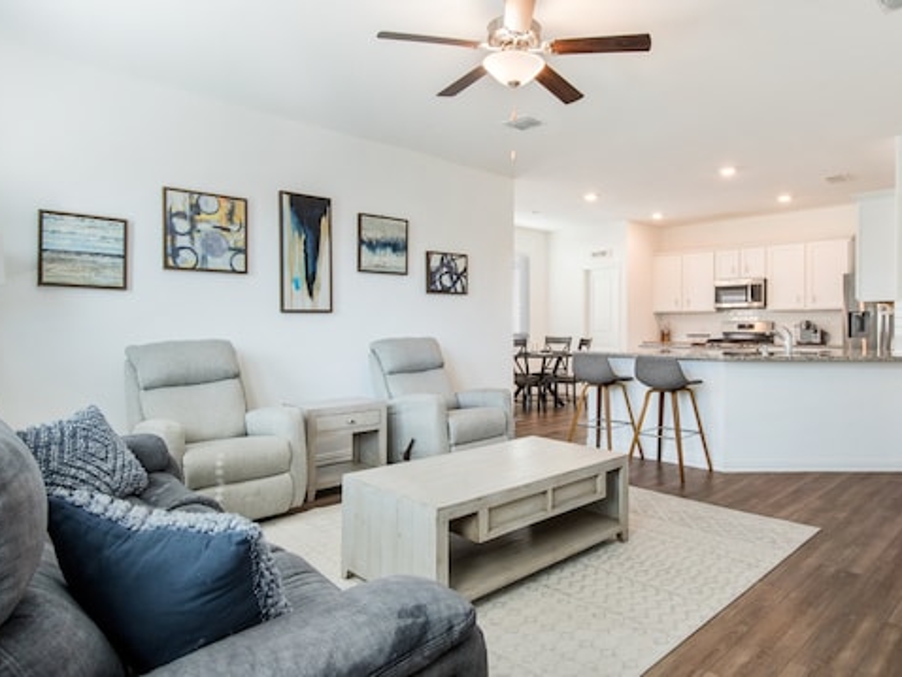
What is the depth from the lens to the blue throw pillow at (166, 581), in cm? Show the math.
Edge pixels: (64, 579), (280, 579)
Actual size across the line of sight ≈ 34.0 cm
Size in pixels = 280 - 64 = 216 px
Focal length ≈ 600 px
Depth = focal length * actual size / size in pixels = 600 * 34.0 / 216 = 94.4 cm
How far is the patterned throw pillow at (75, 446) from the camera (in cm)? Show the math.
Edge pixels: (75, 412), (123, 498)
Actual size across the line of sight ≈ 27.5 cm
Size in pixels = sqrt((123 - 75)^2 + (498 - 412)^2) = 98 px
Depth = focal length * actual size / size in pixels = 600 * 27.5 / 98 = 168.4 cm
